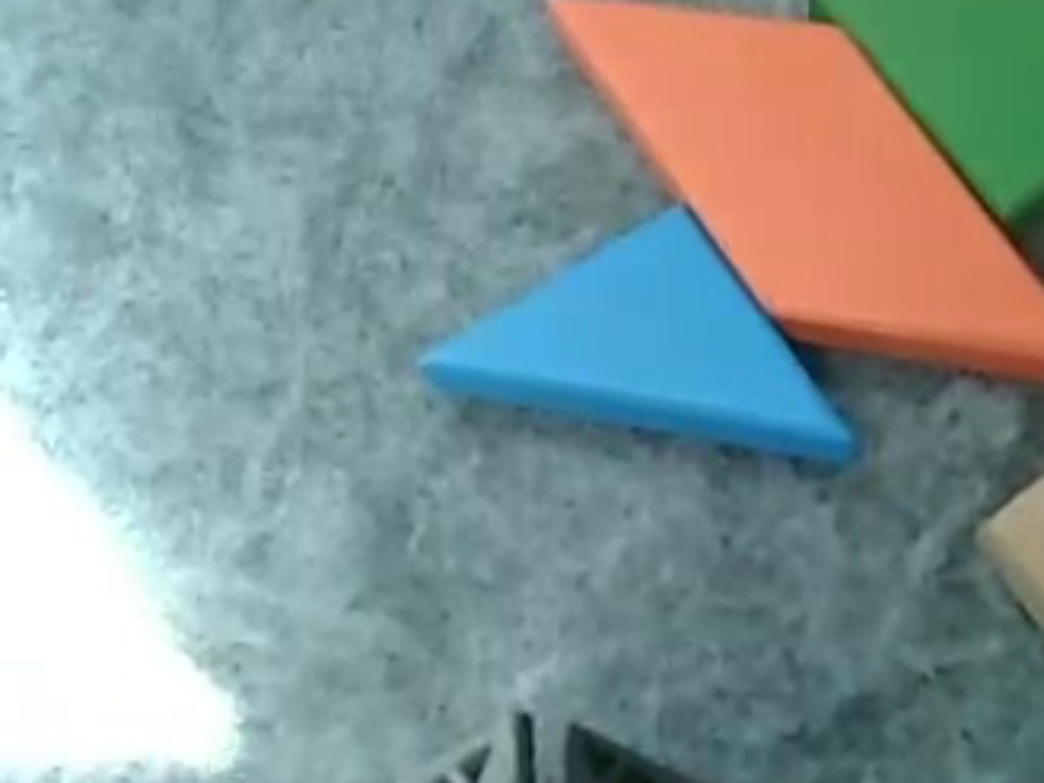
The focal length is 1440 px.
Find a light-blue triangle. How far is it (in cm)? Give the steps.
Pixel: (644, 348)
Edges: (634, 429), (672, 209)
Size in pixels = √((672 - 634)² + (429 - 209)²) = 223 px
Physical size ≈ 2.2 cm
Depth = focal length · physical size / size in pixels = 1440 · 2.2 / 223 = 14.2 cm
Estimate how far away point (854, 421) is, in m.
0.144
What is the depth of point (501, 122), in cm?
15.3
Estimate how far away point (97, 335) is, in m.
0.149
